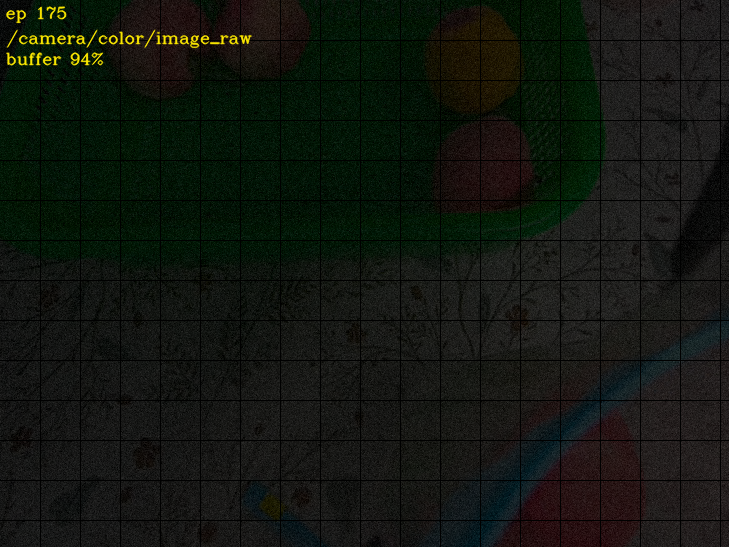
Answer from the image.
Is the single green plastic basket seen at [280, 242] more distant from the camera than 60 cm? Nope.
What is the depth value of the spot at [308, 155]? Roughly 50.7 cm.
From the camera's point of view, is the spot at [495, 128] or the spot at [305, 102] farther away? The spot at [305, 102].
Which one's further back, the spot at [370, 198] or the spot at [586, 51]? The spot at [370, 198].
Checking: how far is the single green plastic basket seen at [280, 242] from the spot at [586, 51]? Roughly 21.6 cm.
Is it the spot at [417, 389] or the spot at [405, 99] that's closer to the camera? The spot at [417, 389].
